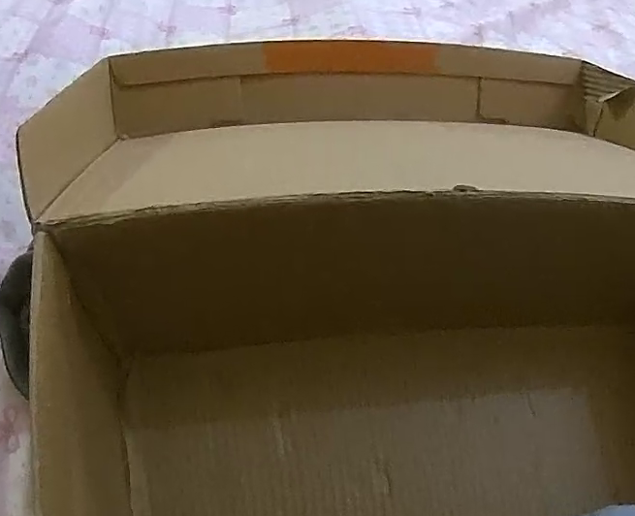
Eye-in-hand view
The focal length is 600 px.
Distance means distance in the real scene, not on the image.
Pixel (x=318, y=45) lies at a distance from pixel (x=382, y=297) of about 17 centimeters.
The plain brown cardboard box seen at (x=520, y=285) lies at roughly 24 centimeters from the camera.
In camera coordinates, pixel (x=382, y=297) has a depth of 23 centimeters.
